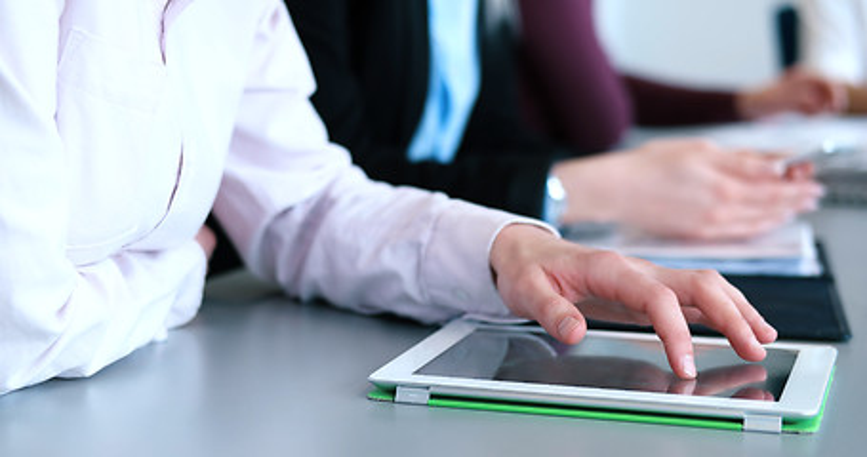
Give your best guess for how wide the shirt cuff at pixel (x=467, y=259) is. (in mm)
About 67mm across.
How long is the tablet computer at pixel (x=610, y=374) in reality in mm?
I make the tablet computer at pixel (x=610, y=374) about 241mm.
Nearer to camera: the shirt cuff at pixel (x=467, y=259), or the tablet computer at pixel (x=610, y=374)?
The tablet computer is closer.
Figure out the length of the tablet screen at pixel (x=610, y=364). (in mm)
That's around 202mm.
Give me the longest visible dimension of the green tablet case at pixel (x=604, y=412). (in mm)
Approximately 223mm.
